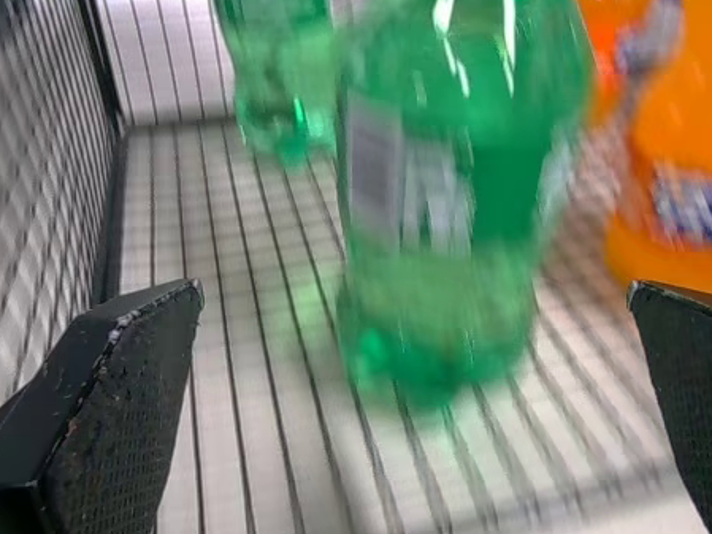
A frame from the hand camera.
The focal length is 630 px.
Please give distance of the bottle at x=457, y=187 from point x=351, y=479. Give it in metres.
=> 0.089 m
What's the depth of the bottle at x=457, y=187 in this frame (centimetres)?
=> 14.2 cm
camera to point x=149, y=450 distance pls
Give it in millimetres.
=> 79 mm
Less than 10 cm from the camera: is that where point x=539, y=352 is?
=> no
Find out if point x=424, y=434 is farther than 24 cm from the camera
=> no
